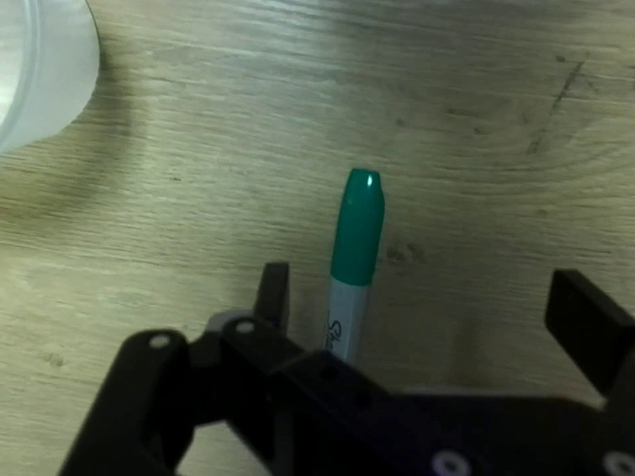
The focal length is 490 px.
Find a marker and give the pixel. If it isn't there, say not visible.
(358, 230)
From this vantage point, how far off is pixel (614, 55)?
21.4 centimeters
